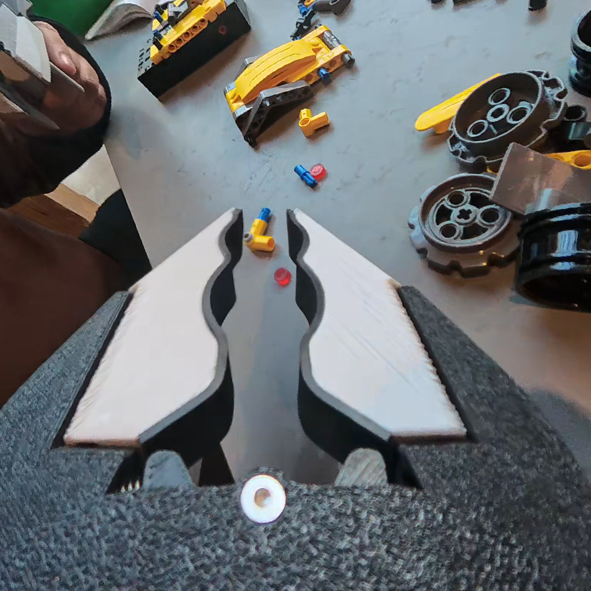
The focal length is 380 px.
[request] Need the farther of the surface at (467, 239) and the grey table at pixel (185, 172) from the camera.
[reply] I'd go with the grey table at pixel (185, 172).
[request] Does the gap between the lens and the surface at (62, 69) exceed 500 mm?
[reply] no
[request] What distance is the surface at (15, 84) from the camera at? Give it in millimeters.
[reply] 280 mm from the camera.
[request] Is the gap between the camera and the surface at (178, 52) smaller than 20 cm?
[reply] no
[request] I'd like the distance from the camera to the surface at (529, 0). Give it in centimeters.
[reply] Roughly 16.9 cm from the viewpoint.
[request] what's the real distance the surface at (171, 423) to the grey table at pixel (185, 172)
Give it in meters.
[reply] About 0.226 m, straight-line.
